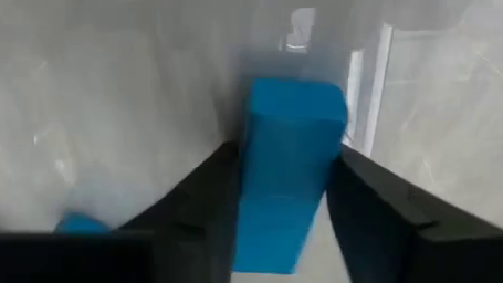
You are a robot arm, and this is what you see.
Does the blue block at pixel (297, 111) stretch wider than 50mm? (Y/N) N.
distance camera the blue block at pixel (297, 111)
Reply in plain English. I'd say 84mm.
